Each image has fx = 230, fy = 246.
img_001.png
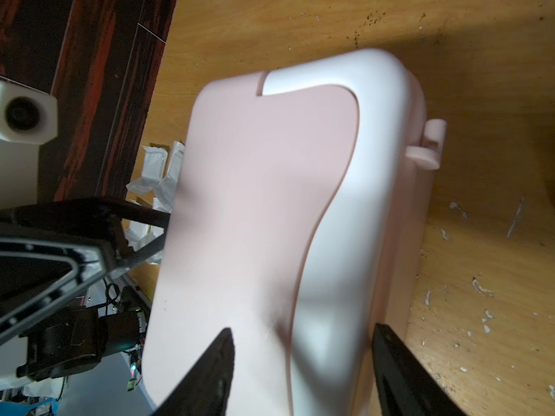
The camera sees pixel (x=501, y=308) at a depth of 0.16 metres.
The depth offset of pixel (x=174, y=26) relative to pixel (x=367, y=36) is 0.32 metres.
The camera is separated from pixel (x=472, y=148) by 0.19 metres.
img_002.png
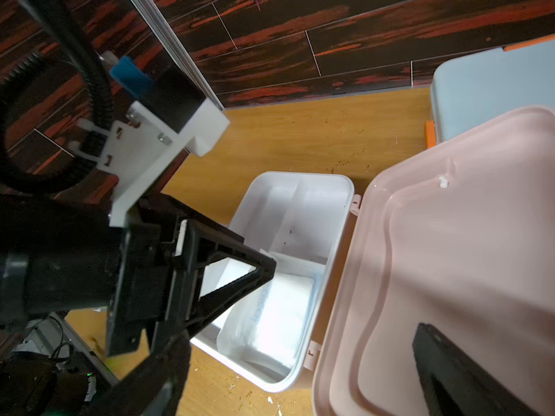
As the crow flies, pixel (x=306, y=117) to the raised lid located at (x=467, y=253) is 0.54 metres.
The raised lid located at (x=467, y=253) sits 0.15 metres from the camera.
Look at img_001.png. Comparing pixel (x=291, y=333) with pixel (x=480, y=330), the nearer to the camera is pixel (x=291, y=333).
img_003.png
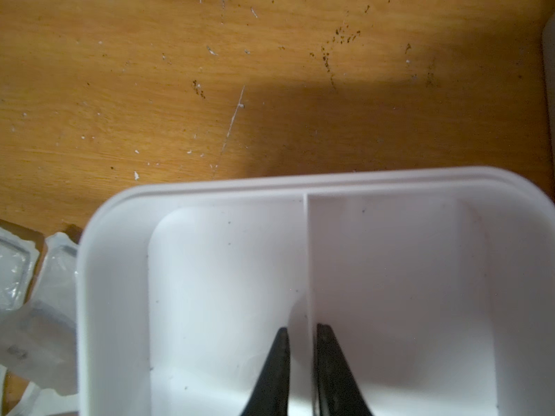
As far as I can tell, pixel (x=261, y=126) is 0.21 metres from the camera.
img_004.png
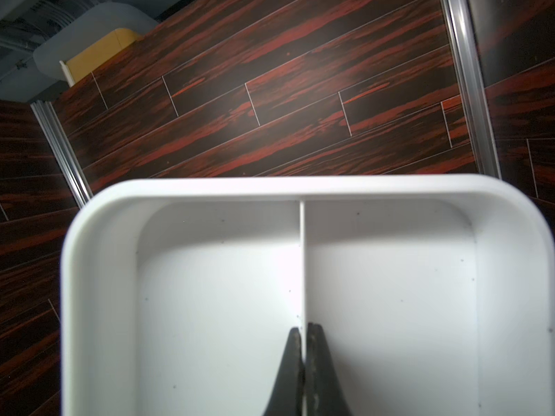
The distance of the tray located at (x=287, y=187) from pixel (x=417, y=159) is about 0.63 metres.
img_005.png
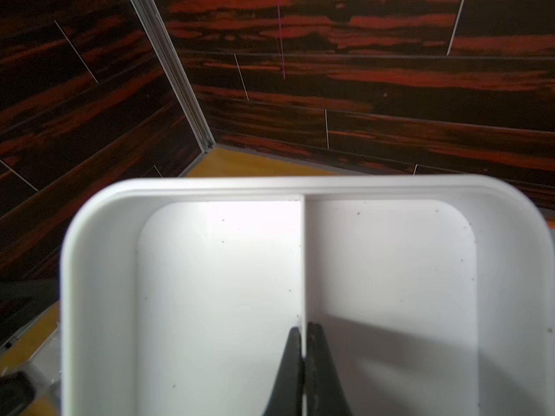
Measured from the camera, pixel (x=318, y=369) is 0.07 metres away.
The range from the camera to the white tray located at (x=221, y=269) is 0.11 metres.
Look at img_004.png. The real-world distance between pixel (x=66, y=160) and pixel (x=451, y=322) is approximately 1.08 metres.
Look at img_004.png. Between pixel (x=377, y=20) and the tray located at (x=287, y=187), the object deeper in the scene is pixel (x=377, y=20).
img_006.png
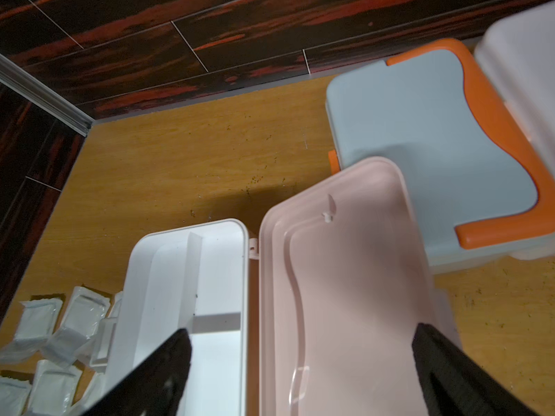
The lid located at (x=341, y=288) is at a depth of 0.19 metres.
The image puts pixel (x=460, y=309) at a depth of 0.27 metres.
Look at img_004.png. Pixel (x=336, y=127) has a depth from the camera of 0.60 metres.
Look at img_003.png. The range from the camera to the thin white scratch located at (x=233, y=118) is 0.22 metres.
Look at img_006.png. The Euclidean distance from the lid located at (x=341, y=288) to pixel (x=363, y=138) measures 0.13 metres.
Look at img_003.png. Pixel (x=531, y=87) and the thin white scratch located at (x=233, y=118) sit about 0.26 metres from each other.
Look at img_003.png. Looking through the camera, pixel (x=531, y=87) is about 0.18 metres away.
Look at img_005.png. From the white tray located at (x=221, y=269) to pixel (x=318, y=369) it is 0.06 metres.
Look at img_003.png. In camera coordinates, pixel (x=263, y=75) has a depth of 0.21 metres.
